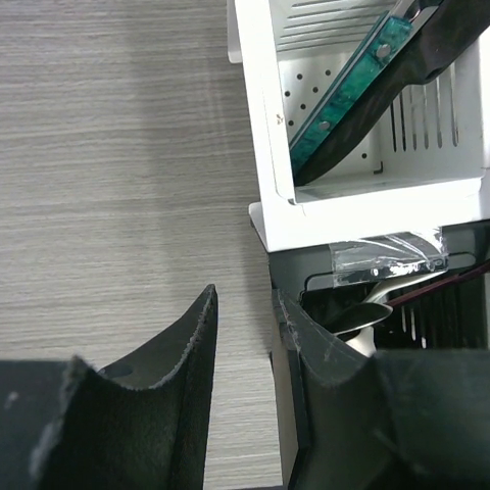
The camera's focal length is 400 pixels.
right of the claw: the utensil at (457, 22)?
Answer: Yes.
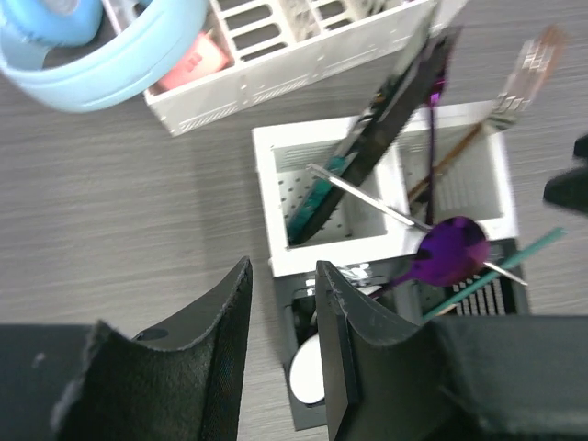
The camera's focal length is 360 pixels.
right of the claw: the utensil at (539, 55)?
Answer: Yes.
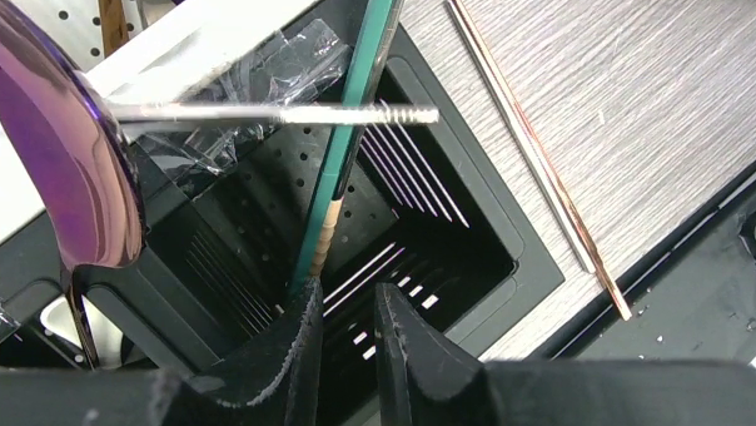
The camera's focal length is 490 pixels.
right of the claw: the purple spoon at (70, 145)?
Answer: No.
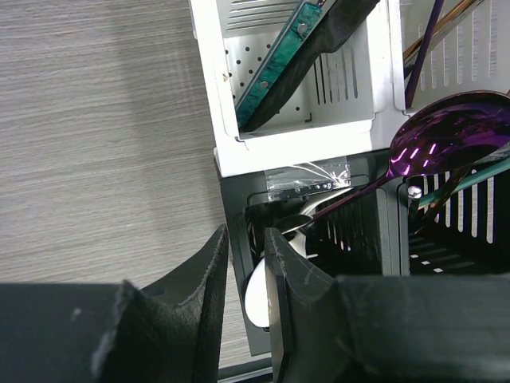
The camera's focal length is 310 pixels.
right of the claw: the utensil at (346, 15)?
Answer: Yes.
